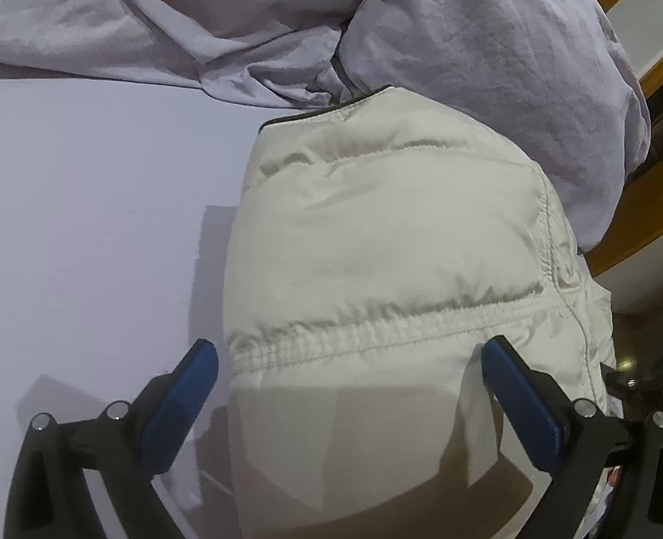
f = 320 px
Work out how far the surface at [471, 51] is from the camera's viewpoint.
23.1 centimeters
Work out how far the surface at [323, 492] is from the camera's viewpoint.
8.2 centimeters
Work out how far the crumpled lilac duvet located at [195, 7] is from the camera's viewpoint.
19.4 centimeters
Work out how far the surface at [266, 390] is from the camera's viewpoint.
10.3 centimeters
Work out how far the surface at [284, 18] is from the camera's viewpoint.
23.5 centimeters
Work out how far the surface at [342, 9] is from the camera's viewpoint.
25.7 centimeters
